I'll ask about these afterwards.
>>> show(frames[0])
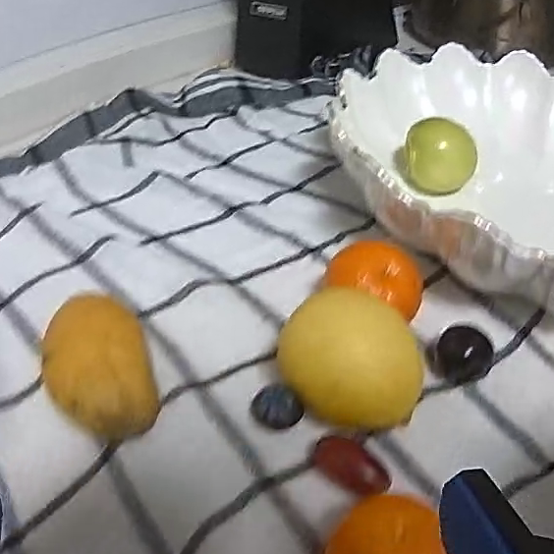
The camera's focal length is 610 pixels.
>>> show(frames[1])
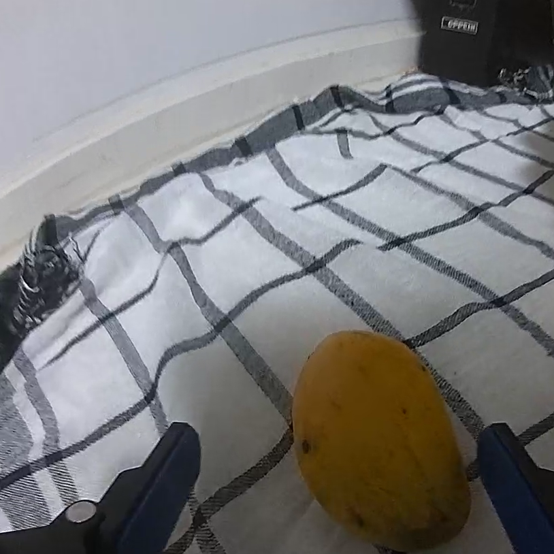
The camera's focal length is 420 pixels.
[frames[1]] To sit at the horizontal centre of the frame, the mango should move left.
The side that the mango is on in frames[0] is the left.
